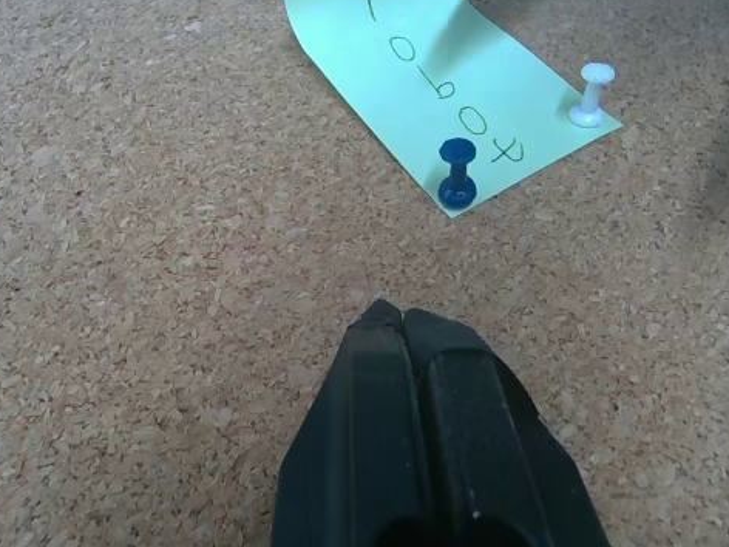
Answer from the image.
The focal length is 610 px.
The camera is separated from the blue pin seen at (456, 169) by 12.2 centimetres.
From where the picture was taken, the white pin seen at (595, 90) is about 13.6 centimetres away.
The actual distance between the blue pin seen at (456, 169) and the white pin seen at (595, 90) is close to 4.1 centimetres.
